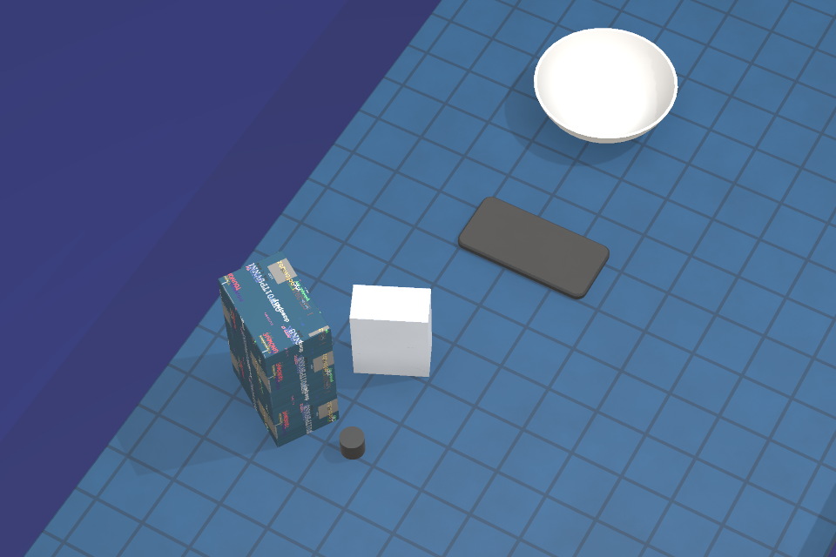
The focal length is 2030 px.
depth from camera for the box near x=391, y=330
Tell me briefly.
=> Close to 1.87 m.
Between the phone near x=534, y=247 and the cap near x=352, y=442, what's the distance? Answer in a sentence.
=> I'd say 0.29 m.
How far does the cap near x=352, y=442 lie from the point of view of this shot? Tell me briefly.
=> Maybe 1.87 m.
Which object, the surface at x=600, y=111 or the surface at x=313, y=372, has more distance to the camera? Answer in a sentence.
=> The surface at x=600, y=111 is the more distant one.
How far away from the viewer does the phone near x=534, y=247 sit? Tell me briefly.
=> Roughly 2.01 m.
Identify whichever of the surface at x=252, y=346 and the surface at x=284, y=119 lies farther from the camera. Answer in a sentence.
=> The surface at x=284, y=119 sits farther back.
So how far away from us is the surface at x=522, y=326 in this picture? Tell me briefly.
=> About 1.97 m.
